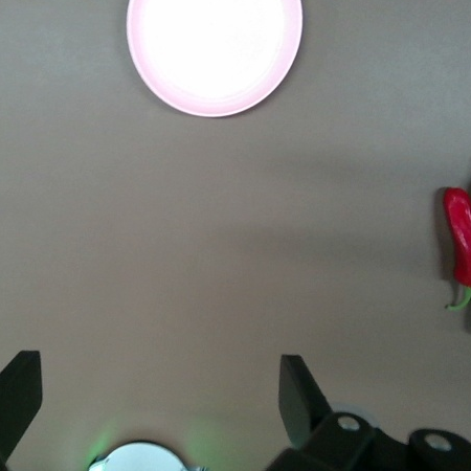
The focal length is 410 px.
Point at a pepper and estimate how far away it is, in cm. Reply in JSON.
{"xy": [470, 236], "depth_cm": 50.4}
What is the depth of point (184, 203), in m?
0.547
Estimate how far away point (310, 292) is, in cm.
57.4
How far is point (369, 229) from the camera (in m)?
0.543
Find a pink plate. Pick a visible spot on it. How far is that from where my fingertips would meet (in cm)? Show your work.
Where the fingertips would meet: pixel (161, 377), depth ~ 16.4 cm
Pink plate: pixel (215, 34), depth ~ 47.6 cm
Ahead = object depth - fingertip depth = 47.6 - 16.4 = 31.2 cm
Right of the fingertips ~ 4.4 cm
Down from the fingertips ~ -28.7 cm
Total distance = sqrt(ahead**2 + right**2 + down**2) = sqrt(31.2**2 + 4.4**2 + (-28.7)**2) = 42.6 cm
